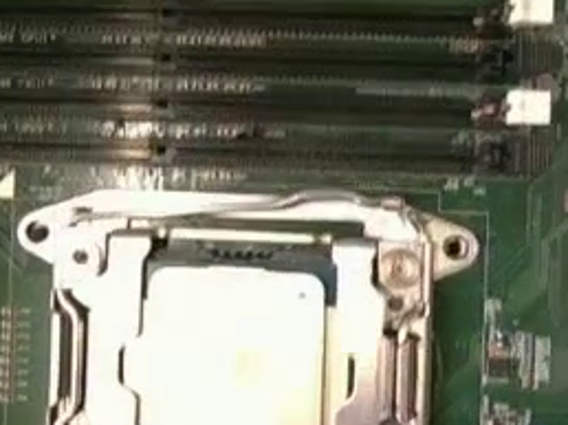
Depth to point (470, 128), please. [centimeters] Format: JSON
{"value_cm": 18.8}
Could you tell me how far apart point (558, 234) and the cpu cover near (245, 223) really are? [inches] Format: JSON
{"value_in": 2.7}
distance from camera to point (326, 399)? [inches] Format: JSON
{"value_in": 7.3}
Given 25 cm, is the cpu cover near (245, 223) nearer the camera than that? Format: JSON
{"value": true}
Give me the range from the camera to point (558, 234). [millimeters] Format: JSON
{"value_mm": 189}
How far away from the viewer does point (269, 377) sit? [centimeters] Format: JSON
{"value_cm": 18.7}
